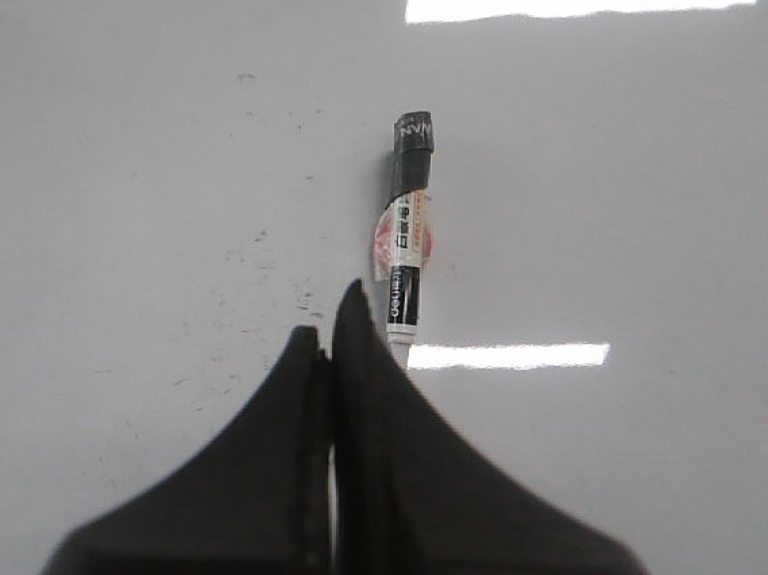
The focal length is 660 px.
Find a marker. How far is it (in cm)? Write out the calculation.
Position in the image: (412, 130)
Edge pixels: (391, 237), (423, 239)
Apparent size = √((423 - 391)² + (239 - 237)²) = 32 px
True size ≈ 1.6 cm
Depth = focal length × true size / apparent size = 660 × 1.6 / 32 = 33.0 cm
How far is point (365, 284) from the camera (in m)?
0.343
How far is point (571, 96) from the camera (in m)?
0.367
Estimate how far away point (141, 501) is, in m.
0.066
